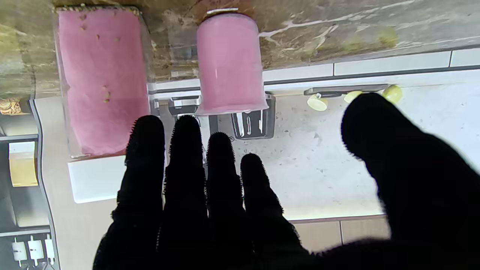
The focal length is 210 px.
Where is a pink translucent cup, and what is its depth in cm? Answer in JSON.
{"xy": [230, 68], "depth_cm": 17.3}
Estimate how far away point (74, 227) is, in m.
0.534
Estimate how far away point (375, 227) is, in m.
0.486
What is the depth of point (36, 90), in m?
0.379
